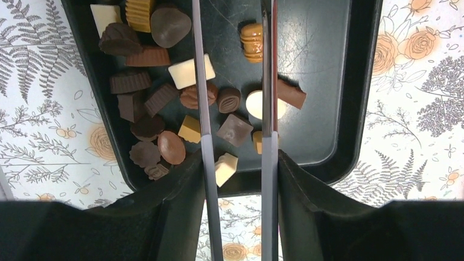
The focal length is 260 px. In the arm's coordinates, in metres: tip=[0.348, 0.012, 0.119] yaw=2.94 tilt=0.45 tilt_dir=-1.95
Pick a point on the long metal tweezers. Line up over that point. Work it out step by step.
Long metal tweezers: at (207, 144)
Spot straight below the gripper: (233, 94)
Gap right in the image ~ -0.018 m
Gap up in the image ~ 0.013 m (measured parallel to the ground, though from here the point appears below the landing spot)
Image right, in the arm's axes = (cos(yaw), sin(yaw)) = (cos(2.94), sin(2.94)) = (-0.980, 0.200)
Image up, in the arm's axes = (-sin(yaw), cos(yaw)) = (-0.200, -0.980)
Move = gap right * image right + gap up * image up = -0.018 * (-0.980, 0.200) + 0.013 * (-0.200, -0.980) = (0.015, -0.016) m
Target = tip + move = (0.348, 0.012) + (0.015, -0.016) = (0.363, -0.004) m
Length of the move = sqrt(0.015**2 + (-0.016)**2) = 0.022 m
Lined up before the move (within 0.02 m)? 0.022 >= 0.02, so no
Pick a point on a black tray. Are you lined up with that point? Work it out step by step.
Black tray: at (326, 25)
Spot straight below the gripper: (233, 94)
Gap right in the image ~ 0.082 m
Gap up in the image ~ 0.060 m
Image right, in the arm's axes = (cos(yaw), sin(yaw)) = (cos(2.94), sin(2.94)) = (-0.980, 0.200)
Image up, in the arm's axes = (-sin(yaw), cos(yaw)) = (-0.200, -0.980)
Move = gap right * image right + gap up * image up = 0.082 * (-0.980, 0.200) + 0.060 * (-0.200, -0.980) = (-0.092, -0.042) m
Target = tip + move = (0.348, 0.012) + (-0.092, -0.042) = (0.256, -0.030) m
Length of the move = sqrt((-0.092)**2 + (-0.042)**2) = 0.101 m
Lined up (within 0.02 m)? 0.101 >= 0.02, so no
